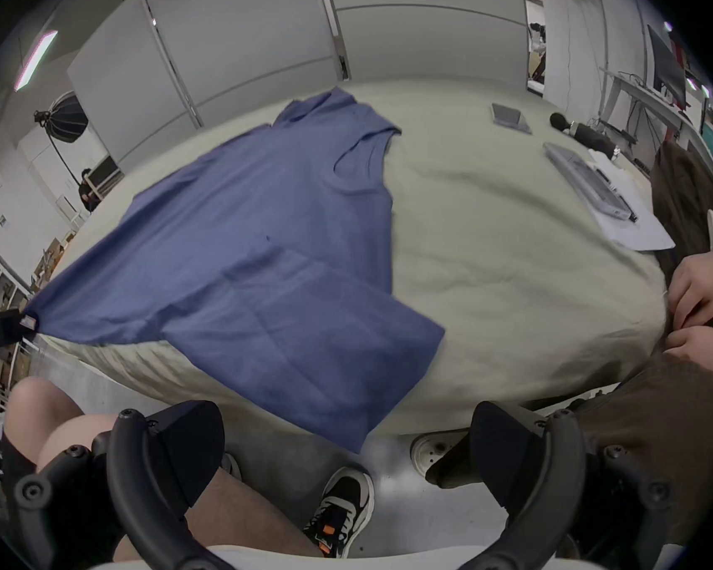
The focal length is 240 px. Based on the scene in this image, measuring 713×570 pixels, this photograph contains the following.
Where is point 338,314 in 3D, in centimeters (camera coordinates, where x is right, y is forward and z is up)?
(-1.2, 15.8, -2.0)

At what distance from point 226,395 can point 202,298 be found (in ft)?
0.291

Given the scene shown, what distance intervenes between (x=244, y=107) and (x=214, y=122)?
0.807ft

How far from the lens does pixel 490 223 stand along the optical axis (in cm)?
18.8

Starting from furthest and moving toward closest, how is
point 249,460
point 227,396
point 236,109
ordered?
point 236,109 → point 249,460 → point 227,396

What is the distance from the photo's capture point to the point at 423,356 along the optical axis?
0.139 m

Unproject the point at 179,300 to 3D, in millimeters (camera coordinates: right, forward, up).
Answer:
(-165, 182, -13)

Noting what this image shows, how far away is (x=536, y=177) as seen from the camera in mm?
221

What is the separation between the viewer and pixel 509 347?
0.134 meters

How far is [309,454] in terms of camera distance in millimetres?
471

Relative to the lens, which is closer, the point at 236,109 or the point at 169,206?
the point at 169,206

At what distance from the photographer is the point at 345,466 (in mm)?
441

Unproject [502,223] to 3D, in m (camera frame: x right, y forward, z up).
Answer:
(0.132, 0.186, 0.056)

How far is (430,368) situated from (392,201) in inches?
6.11

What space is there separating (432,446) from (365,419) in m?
0.362

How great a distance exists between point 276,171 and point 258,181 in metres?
0.029

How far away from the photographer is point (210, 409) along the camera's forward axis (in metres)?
0.074

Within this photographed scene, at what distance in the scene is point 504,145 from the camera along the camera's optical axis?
27.2cm

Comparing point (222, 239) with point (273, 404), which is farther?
point (222, 239)

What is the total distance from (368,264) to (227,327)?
118 mm

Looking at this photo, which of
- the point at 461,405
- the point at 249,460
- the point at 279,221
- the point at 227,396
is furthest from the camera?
the point at 249,460

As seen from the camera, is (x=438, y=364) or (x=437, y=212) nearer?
(x=438, y=364)

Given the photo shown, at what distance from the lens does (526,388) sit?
0.129m
